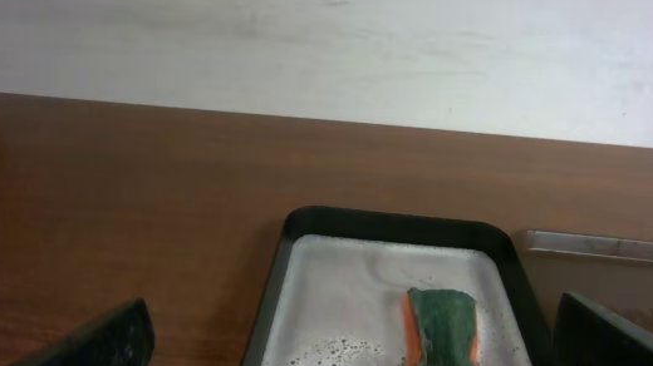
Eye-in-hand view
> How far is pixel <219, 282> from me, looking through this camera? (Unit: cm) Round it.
33 cm
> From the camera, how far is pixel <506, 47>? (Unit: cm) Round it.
55 cm
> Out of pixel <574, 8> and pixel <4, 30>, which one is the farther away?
pixel <4, 30>
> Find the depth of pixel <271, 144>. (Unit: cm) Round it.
55 cm
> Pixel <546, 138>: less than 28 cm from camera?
nope
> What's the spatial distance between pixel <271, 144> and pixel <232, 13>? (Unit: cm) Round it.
19 cm
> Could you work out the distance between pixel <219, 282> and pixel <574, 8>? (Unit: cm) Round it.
55 cm
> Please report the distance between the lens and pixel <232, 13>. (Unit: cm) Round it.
56 cm
